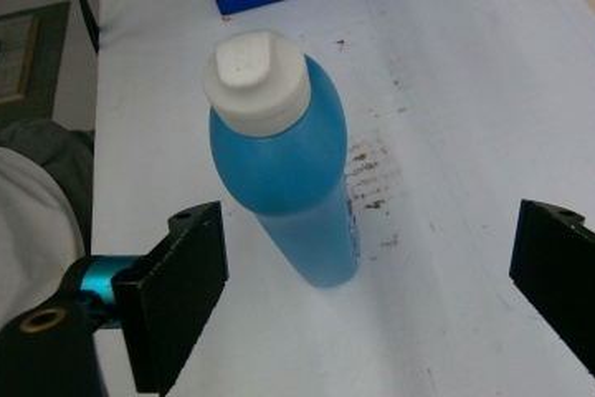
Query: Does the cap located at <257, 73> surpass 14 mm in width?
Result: yes
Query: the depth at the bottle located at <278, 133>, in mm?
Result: about 113 mm
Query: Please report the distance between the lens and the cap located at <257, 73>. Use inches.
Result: about 3.9 in
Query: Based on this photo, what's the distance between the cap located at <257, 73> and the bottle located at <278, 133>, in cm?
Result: about 2.1 cm
